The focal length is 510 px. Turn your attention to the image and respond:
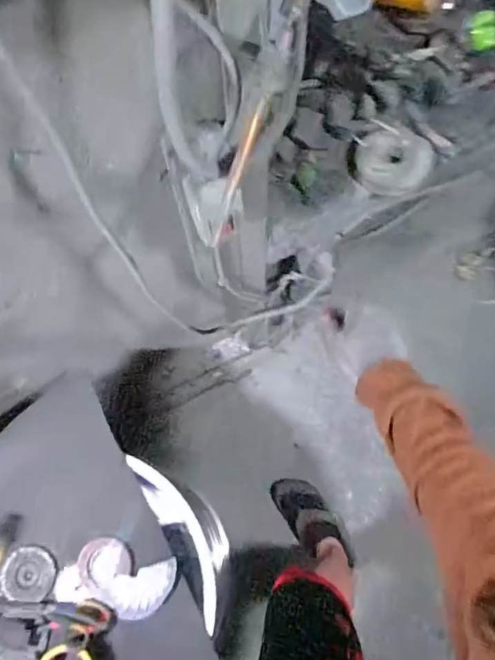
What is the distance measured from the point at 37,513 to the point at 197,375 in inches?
19.94

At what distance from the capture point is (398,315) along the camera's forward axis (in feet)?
4.77

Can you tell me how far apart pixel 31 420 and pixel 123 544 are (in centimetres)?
28.4

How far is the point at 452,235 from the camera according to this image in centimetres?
133.6

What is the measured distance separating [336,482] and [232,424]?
0.29m

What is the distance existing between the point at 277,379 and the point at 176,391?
0.26 metres

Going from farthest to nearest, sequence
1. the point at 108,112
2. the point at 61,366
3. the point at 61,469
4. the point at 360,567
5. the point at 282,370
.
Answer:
the point at 282,370
the point at 360,567
the point at 61,366
the point at 61,469
the point at 108,112

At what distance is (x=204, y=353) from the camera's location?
1.27 metres

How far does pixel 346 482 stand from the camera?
1.21 m

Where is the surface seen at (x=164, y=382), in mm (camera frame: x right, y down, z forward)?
(-200, 126, 1224)

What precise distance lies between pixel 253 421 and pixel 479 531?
36.41 inches

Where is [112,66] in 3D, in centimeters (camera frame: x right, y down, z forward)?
(-12.6, -24.4, 46.6)

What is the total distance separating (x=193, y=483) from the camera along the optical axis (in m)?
1.25

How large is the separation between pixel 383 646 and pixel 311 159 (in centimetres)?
96.9

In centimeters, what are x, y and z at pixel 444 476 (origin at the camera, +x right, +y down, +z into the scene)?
(16.5, 12.2, 43.0)

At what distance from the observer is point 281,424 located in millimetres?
1298

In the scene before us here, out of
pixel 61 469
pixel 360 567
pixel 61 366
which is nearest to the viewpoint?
pixel 61 469

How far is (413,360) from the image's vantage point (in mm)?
1465

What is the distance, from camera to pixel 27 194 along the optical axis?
1.809 ft

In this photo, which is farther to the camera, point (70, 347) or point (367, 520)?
point (367, 520)

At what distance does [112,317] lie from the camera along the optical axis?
1.07 m

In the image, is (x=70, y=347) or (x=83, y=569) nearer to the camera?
(x=83, y=569)

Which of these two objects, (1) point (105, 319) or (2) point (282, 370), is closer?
(1) point (105, 319)
